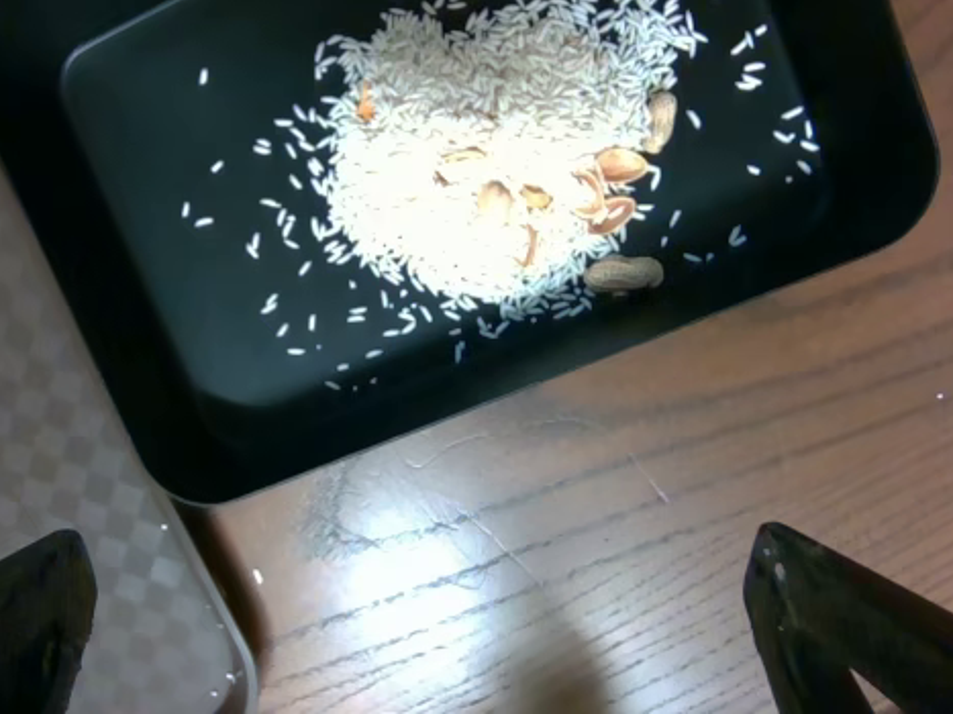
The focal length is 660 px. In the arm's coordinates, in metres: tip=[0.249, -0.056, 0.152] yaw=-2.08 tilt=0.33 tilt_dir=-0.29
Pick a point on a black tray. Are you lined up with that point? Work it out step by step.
Black tray: at (168, 419)
Going straight down, the gripper lands at: (438, 400)
Gap right in the image ~ -0.101 m
Gap up in the image ~ -0.010 m
Image right, in the arm's axes = (cos(yaw), sin(yaw)) = (cos(-2.08), sin(-2.08)) = (-0.487, -0.873)
Image up, in the arm's axes = (-sin(yaw), cos(yaw)) = (0.873, -0.487)
Move = gap right * image right + gap up * image up = -0.101 * (-0.487, -0.873) + (-0.010) * (0.873, -0.487) = (0.040, 0.093) m
New position = tip + move = (0.249, -0.056) + (0.040, 0.093) = (0.289, 0.037) m
Length of the move = sqrt(0.040**2 + 0.093**2) = 0.101 m
Lined up (within 0.02 m)? 0.101 >= 0.02, so no
